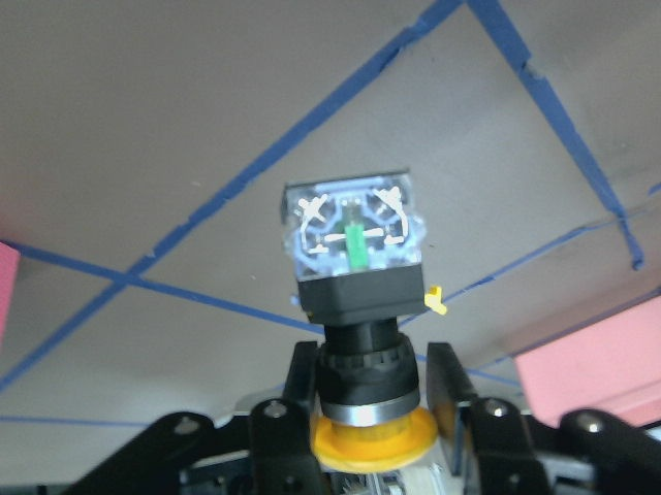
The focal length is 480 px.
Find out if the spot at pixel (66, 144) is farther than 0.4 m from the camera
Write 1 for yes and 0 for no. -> 0
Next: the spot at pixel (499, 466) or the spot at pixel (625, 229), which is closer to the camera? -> spot at pixel (499, 466)
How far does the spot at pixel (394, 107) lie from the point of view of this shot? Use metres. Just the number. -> 0.226
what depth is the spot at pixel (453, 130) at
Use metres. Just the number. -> 0.248
